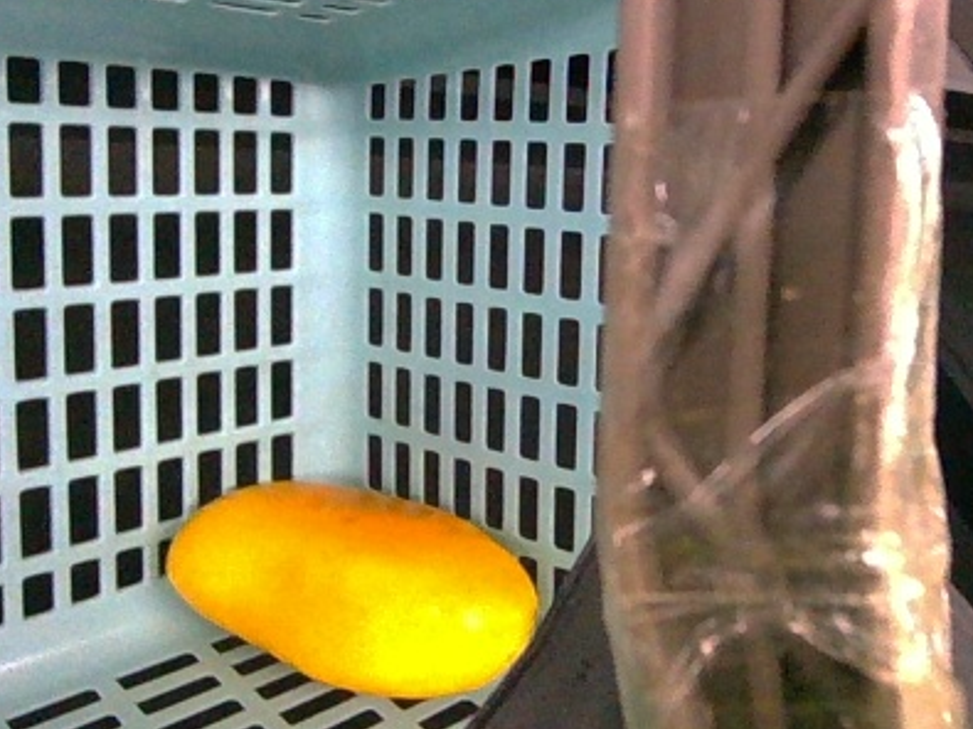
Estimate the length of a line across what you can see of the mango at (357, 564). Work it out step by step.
Physical span ≈ 6.4 cm
Endpoints: (328, 682), (375, 493)
Span in pixels = √((375 - 328)² + (682 - 493)²) = 195 px
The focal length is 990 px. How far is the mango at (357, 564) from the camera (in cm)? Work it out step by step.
Depth = focal length · physical span / span in pixels = 990 · 6.4 / 195 = 32.5 cm
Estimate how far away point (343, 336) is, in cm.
36.9
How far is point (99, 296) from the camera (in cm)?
31.3
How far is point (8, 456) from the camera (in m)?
0.30
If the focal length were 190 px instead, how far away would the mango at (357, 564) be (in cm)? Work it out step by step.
Depth = focal length · physical span / span in pixels = 190 · 6.4 / 195 = 6.2 cm
